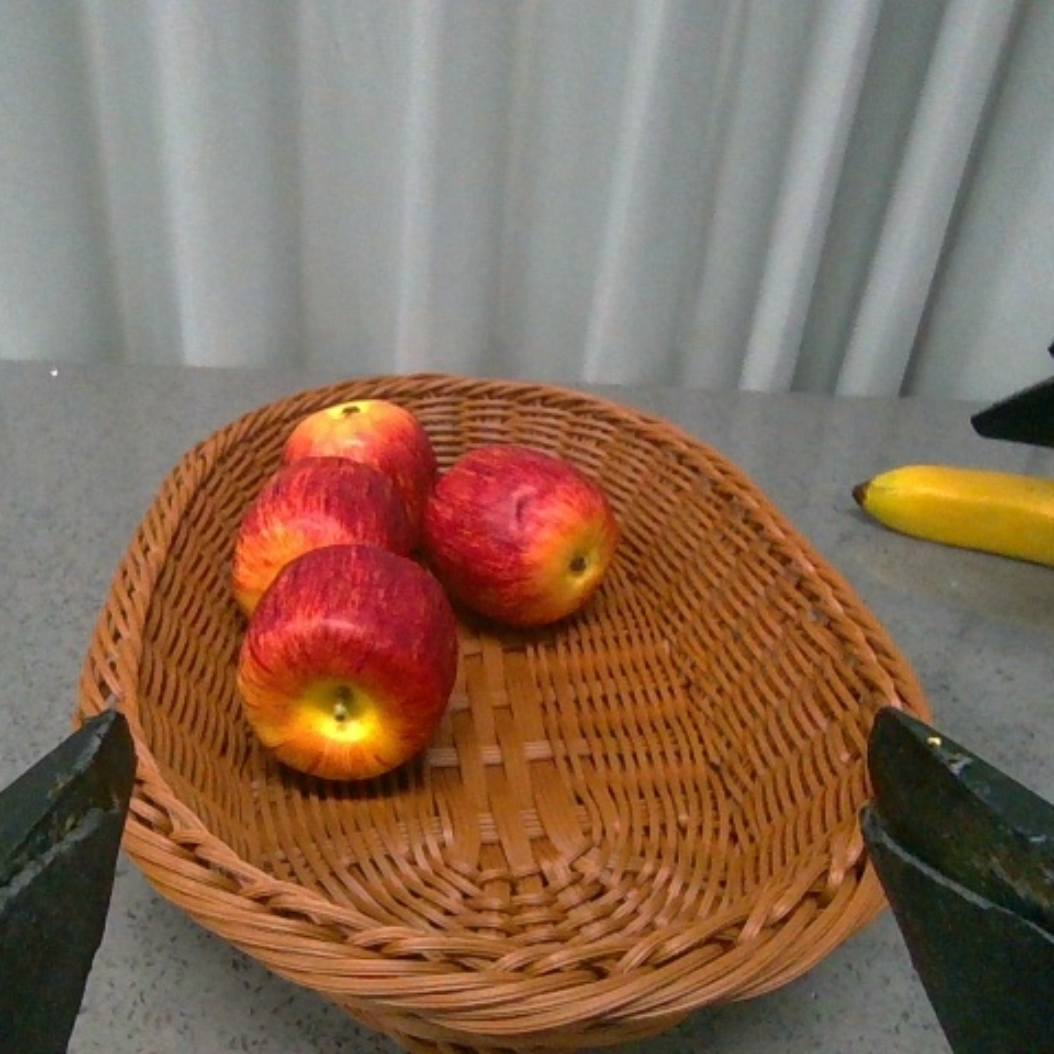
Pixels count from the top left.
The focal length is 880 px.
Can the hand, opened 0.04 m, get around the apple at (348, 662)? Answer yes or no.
No.
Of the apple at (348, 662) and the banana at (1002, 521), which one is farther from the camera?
The banana, I'd say.
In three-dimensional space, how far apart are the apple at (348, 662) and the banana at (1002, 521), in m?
They're about 0.369 m apart.
